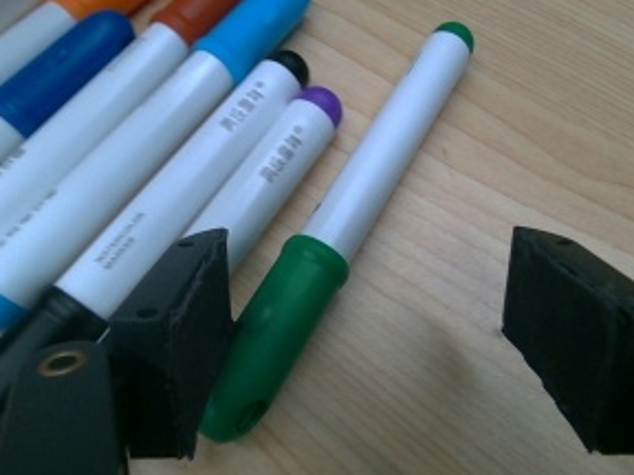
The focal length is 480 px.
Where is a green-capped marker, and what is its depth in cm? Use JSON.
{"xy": [307, 275], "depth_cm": 10.8}
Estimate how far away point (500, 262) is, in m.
0.13
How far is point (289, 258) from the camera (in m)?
0.11
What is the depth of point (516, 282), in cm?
9.1
